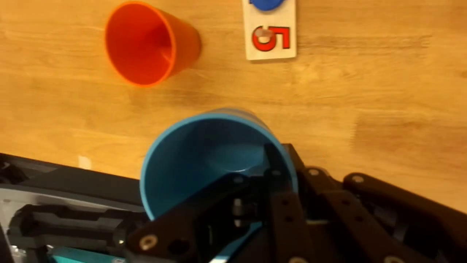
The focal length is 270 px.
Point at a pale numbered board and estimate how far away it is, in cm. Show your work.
Location: (276, 46)
Edge pixels: (244, 30), (296, 28)
Apparent size = √((296 − 244)² + (30 − 28)²) = 52 px
Physical size ≈ 5.4 cm
Distance from the camera = focal length × physical size / apparent size = 270 × 5.4 / 52 = 28.0 cm
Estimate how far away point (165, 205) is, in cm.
15.1
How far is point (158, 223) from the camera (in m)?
0.09
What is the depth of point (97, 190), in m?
0.95
